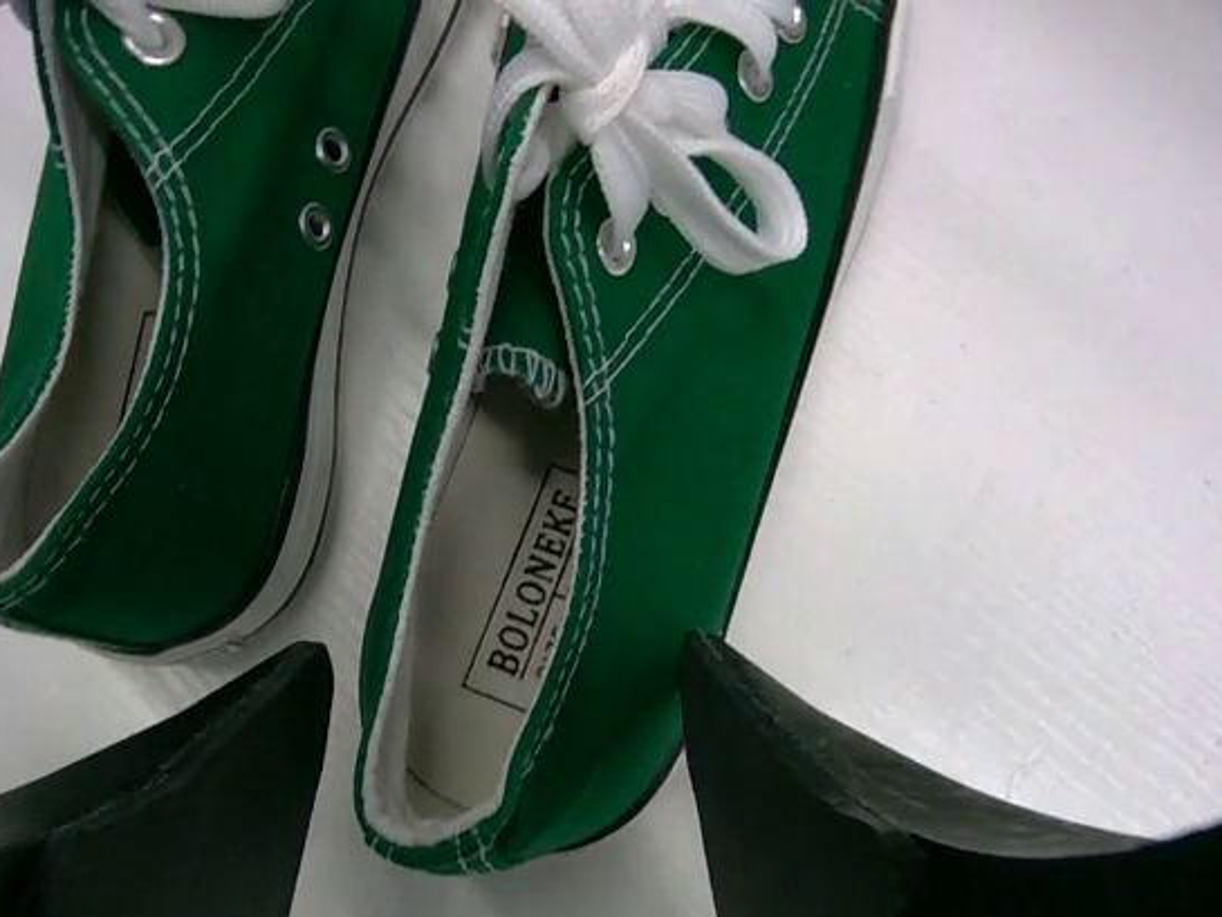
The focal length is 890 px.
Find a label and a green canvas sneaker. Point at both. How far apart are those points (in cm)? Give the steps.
Label: at (521, 628), depth ≈ 17.8 cm
Green canvas sneaker: at (137, 510), depth ≈ 14.4 cm
Gap across the image ≈ 6.6 cm
Depth gap = 17.8 − 14.4 = 3.4 cm
Straight-line distance = √(gap across the image² + depth gap²) = √(6.6² + 3.4²) = 7.4 cm
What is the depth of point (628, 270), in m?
0.149
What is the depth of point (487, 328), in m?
0.144
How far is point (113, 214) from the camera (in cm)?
16.2
